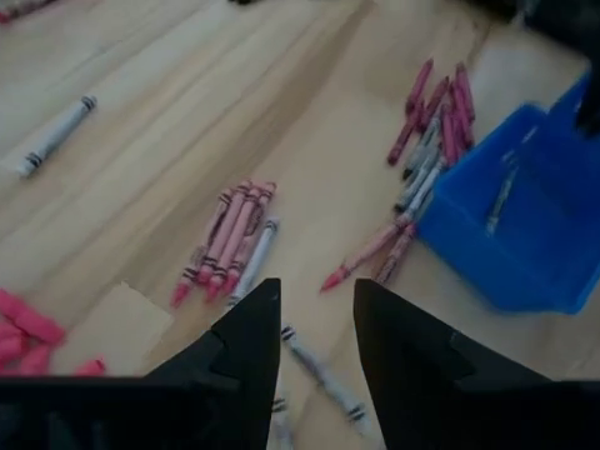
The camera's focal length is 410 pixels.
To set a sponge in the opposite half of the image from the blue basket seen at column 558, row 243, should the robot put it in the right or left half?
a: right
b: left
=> b
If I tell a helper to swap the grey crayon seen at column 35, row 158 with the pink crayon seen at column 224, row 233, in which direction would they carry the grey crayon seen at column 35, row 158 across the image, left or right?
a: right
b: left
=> a
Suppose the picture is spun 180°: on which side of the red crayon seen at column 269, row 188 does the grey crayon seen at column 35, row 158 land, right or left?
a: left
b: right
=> b
